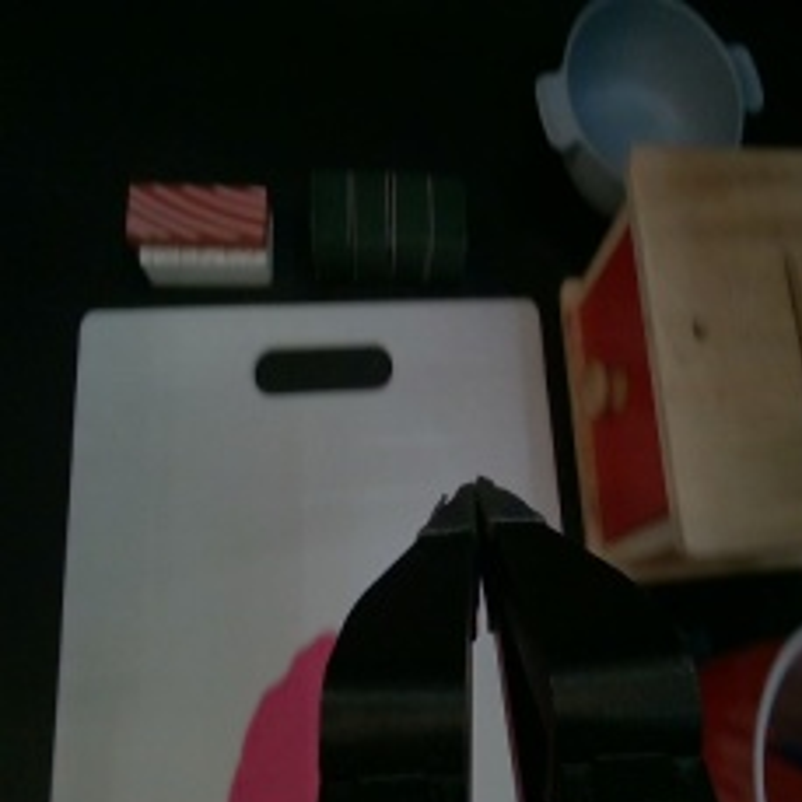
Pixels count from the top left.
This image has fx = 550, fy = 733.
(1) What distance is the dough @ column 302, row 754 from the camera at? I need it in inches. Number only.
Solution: 11.7
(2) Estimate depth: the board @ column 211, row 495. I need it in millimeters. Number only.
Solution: 322
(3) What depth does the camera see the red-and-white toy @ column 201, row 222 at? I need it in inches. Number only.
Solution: 13.1
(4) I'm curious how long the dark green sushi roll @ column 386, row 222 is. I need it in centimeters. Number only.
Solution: 10.1
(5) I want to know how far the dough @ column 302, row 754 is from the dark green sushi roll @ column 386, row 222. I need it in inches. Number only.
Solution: 9.6
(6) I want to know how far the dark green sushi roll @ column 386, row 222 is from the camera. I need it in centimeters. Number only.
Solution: 35.0
